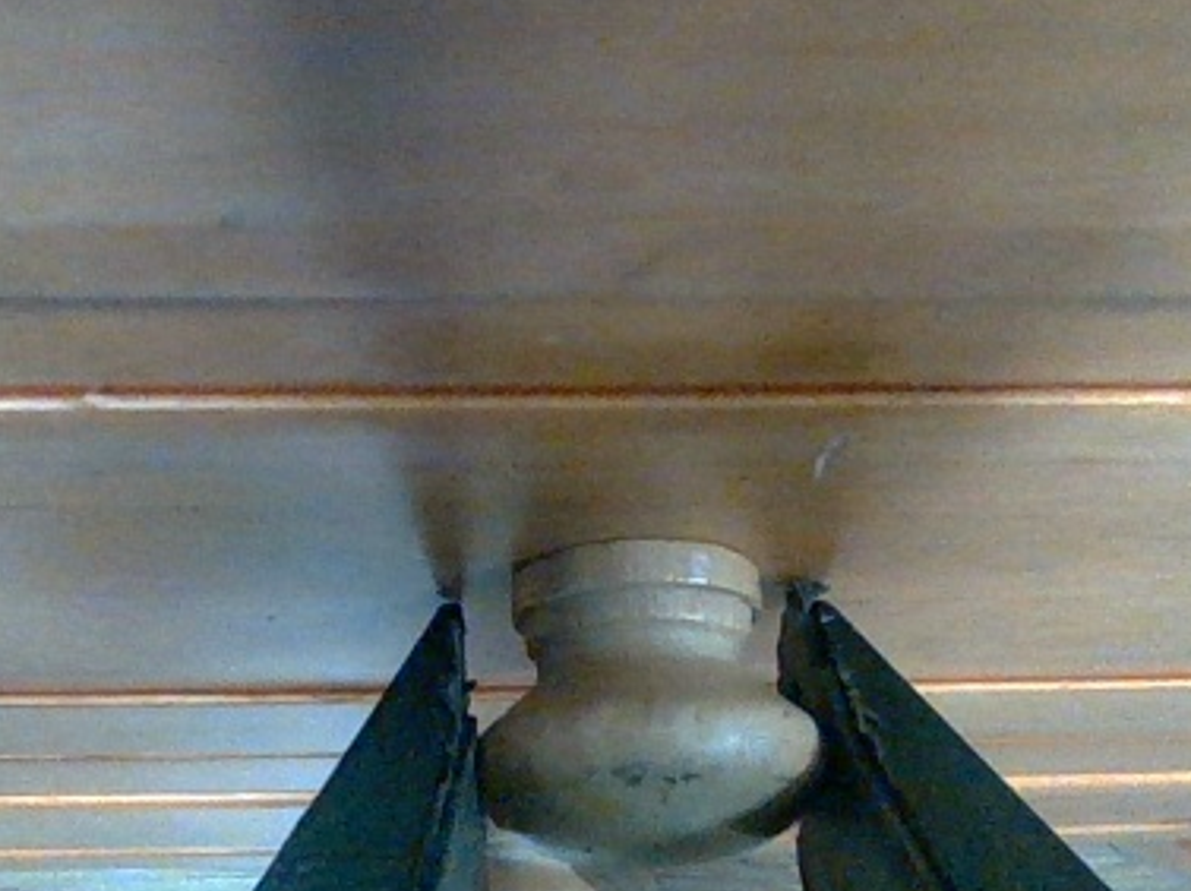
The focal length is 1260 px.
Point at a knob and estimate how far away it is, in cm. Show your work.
Position in the image: (649, 715)
Edge pixels: (649, 541), (649, 864)
Size in the image = 864 - 541 = 323 px
Physical size ≈ 2.1 cm
Distance from the camera = focal length · physical size / size in the image = 1260 · 2.1 / 323 = 8.2 cm
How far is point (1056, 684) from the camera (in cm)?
12.1
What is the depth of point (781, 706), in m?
0.08
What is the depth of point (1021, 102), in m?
0.05
